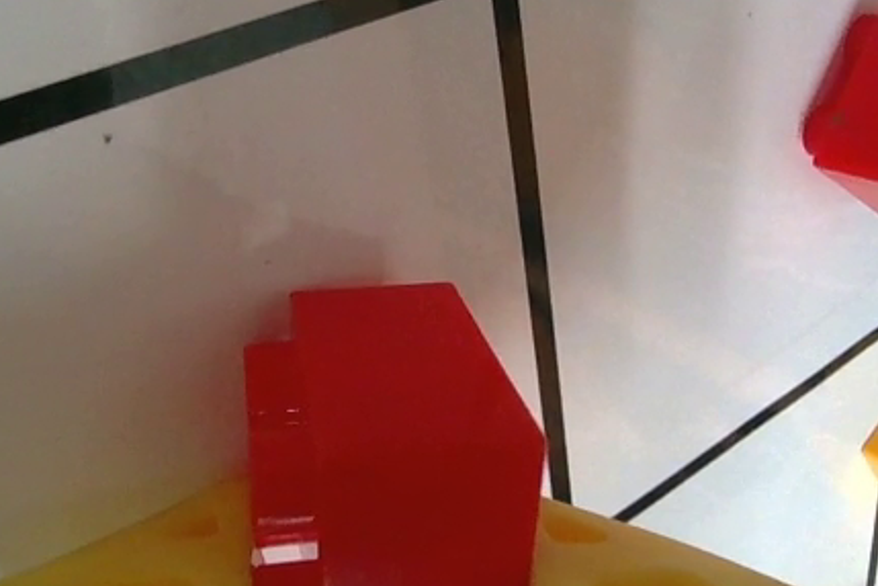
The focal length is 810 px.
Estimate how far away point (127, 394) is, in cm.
8.6
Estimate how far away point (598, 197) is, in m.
0.12
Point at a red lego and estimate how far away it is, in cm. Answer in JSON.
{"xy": [396, 437], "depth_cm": 6.7}
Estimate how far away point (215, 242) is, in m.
0.09
